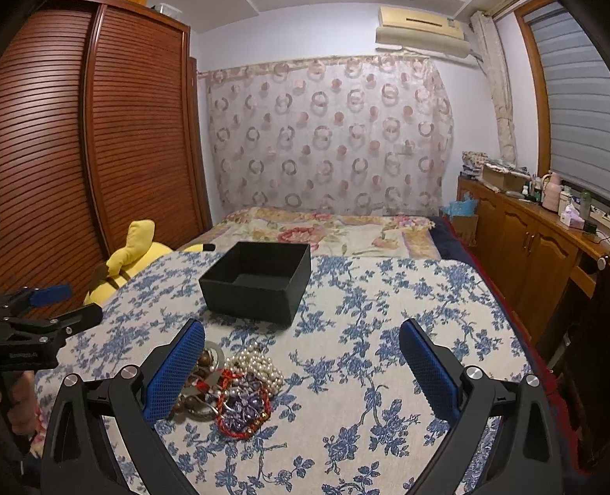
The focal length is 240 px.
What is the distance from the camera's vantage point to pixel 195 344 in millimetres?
97

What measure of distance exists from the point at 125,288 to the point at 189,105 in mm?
1277

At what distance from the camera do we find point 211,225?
2.425m

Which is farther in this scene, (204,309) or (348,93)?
(348,93)

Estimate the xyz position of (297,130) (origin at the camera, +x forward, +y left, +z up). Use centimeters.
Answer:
(200.9, 6.6, 106.6)

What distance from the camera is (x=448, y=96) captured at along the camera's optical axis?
159.0cm

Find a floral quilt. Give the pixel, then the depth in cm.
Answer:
[323, 230], 137.0 cm

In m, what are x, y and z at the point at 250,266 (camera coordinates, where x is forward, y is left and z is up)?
(0.414, 0.095, -0.033)

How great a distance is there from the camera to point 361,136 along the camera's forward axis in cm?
194.0

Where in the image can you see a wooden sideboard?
[537, 245]

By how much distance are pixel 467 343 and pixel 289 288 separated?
23.6cm

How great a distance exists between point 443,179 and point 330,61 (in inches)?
58.99

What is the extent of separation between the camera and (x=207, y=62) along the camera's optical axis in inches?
71.50

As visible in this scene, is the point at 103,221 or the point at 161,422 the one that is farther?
the point at 103,221

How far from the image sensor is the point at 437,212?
2.029m

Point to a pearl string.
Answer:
(260,364)

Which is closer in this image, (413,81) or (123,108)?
(123,108)

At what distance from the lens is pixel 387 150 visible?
194.2 centimetres

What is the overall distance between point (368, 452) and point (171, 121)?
4.925 feet

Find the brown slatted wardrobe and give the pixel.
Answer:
(88,148)

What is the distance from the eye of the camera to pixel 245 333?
286mm

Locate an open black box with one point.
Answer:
(258,282)
